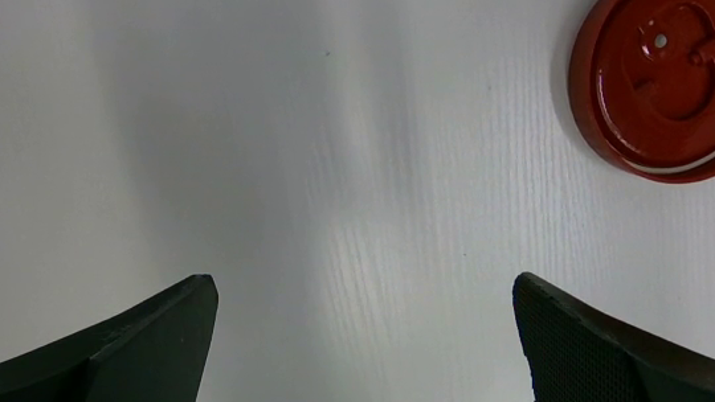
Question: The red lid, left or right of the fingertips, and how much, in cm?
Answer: 16.8 centimetres right to line up with the red lid.

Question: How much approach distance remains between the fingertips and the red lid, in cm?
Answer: Looks like 15.1 centimetres.

